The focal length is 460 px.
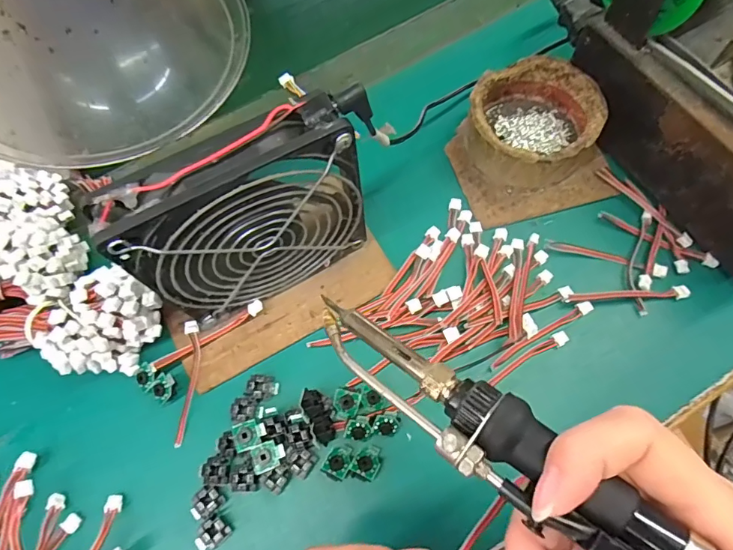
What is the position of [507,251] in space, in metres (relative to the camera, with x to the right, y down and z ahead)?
(0.093, -0.016, 0.301)

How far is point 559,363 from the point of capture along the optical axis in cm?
27.7

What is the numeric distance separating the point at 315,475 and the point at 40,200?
0.250m

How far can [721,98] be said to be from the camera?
0.252m

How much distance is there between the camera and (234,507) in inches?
10.03

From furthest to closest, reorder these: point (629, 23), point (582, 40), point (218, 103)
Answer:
point (218, 103) → point (582, 40) → point (629, 23)

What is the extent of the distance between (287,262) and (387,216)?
8.5 centimetres

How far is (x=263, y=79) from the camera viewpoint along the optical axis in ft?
1.216

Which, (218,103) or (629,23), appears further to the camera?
(218,103)

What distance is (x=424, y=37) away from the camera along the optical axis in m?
0.377

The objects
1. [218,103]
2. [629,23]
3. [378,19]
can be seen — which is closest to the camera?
[629,23]

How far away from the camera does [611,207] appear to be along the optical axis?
30.9 cm

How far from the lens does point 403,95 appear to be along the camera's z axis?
1.193 feet

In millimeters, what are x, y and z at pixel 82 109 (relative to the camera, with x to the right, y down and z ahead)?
(-193, -113, 312)

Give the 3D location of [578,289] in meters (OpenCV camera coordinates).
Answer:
(0.136, 0.009, 0.293)

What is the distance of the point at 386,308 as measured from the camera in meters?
0.287

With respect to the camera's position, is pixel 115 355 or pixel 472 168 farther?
pixel 472 168

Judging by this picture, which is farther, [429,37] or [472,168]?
[429,37]

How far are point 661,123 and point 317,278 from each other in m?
0.231

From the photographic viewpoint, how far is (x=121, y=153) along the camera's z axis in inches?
13.23

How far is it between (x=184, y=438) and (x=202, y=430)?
11 mm

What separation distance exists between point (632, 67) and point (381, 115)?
17.0 cm

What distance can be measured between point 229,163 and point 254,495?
18.2 cm
